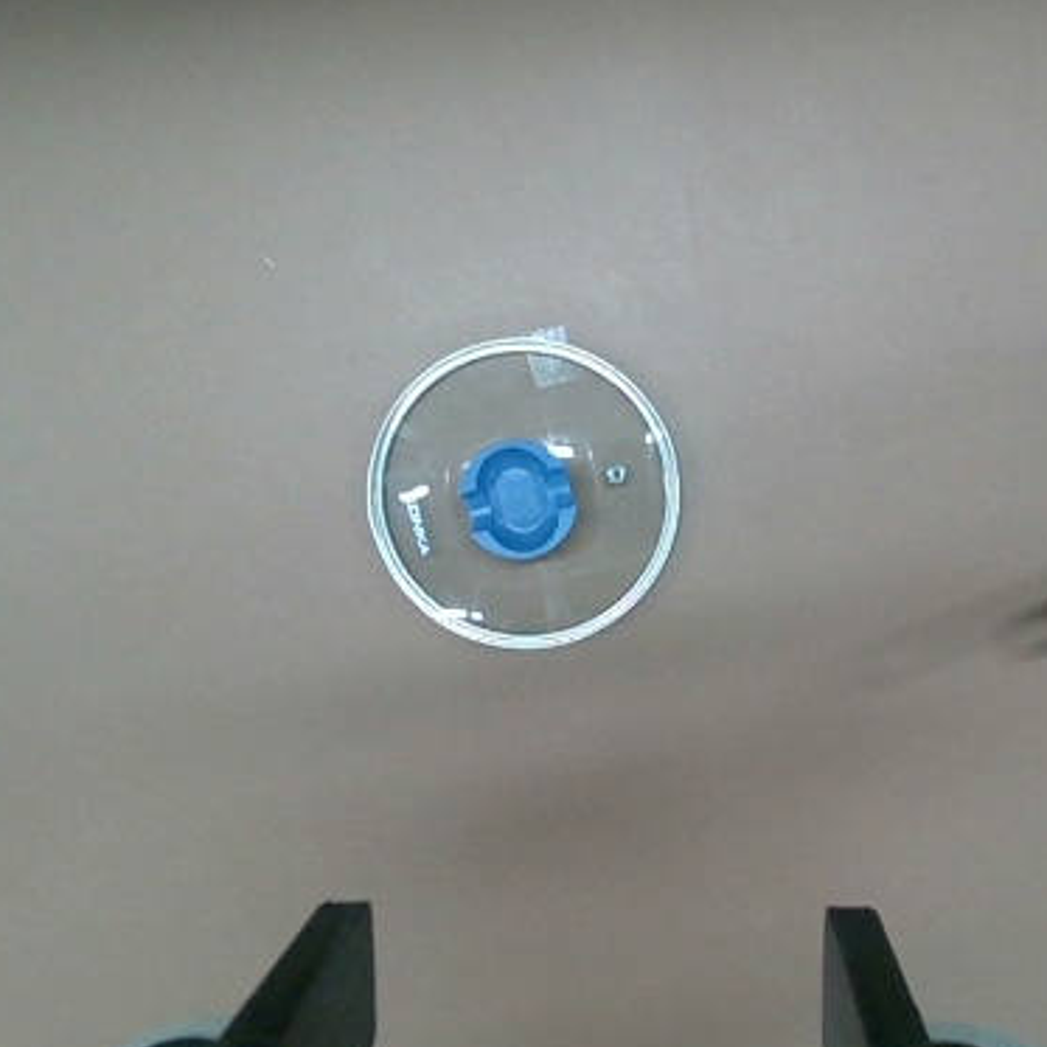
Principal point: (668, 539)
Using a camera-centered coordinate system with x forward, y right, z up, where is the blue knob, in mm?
(555, -75, 21)
